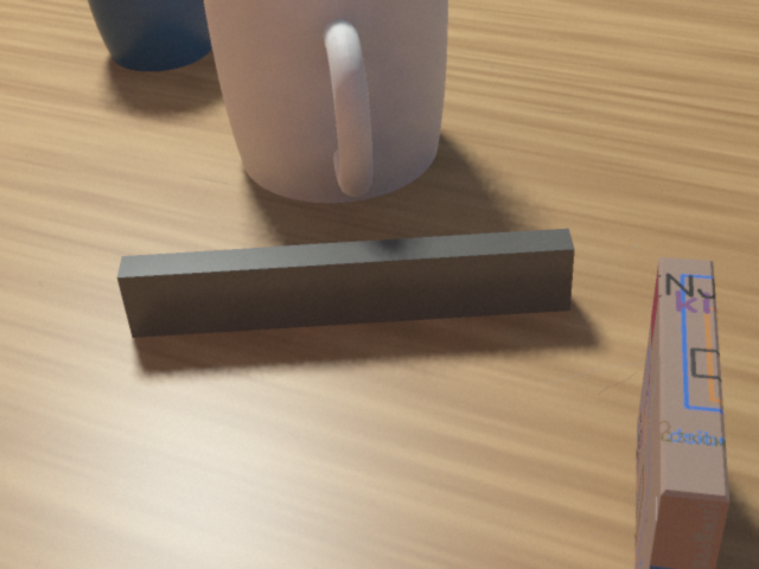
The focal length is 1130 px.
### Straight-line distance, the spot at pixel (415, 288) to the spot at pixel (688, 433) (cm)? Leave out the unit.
12.0

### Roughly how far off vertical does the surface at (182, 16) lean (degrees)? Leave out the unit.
5

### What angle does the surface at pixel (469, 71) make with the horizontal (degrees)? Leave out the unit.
0

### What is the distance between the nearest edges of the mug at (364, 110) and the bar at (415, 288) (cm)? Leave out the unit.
2.1

